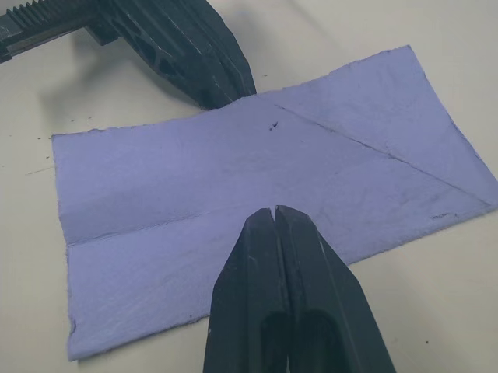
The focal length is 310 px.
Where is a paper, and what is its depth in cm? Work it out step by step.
Position in the image: (359, 147)
Opposite edges: (67, 247), (450, 118)
Size in the image = √((450 - 67)² + (247 - 118)²) = 404 px
Real size ≈ 15.2 cm
Depth = focal length · real size / size in the image = 310 · 15.2 / 404 = 11.7 cm
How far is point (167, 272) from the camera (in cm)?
9.5
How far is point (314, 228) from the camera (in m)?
0.08
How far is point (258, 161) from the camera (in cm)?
11.6
